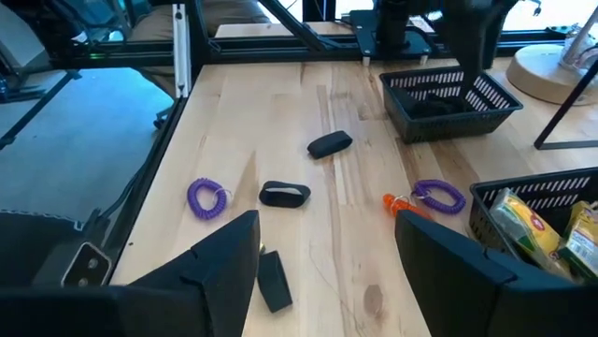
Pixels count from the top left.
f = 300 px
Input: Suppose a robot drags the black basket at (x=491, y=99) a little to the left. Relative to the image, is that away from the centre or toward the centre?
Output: Toward the centre
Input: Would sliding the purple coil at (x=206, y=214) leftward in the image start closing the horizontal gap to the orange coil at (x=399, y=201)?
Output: No
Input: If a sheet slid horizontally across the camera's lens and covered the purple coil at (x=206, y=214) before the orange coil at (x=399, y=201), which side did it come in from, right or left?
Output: Left
